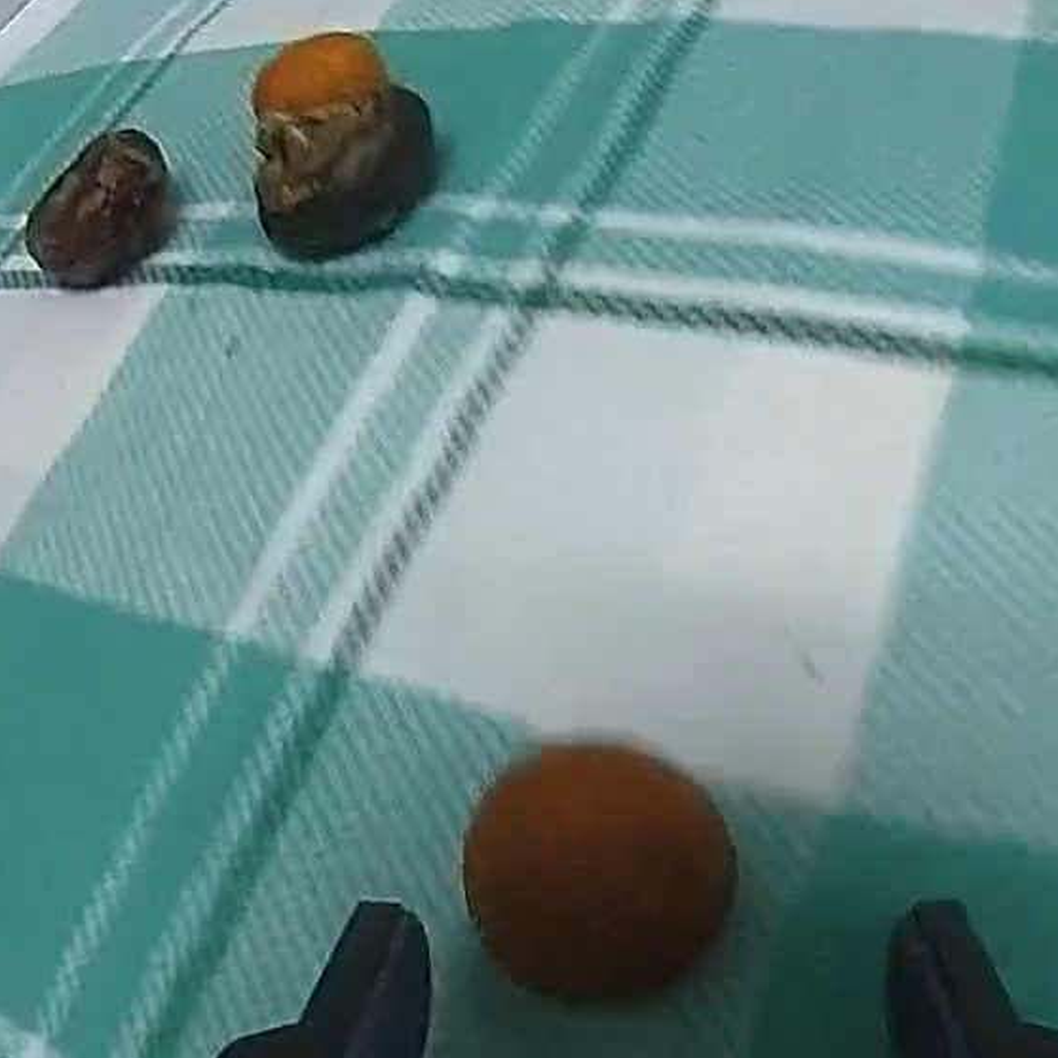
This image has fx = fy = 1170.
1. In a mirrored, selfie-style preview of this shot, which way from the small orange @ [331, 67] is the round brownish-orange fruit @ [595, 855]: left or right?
Left
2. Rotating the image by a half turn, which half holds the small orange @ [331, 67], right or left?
Right
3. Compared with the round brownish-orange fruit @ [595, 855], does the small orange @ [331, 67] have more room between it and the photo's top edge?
No
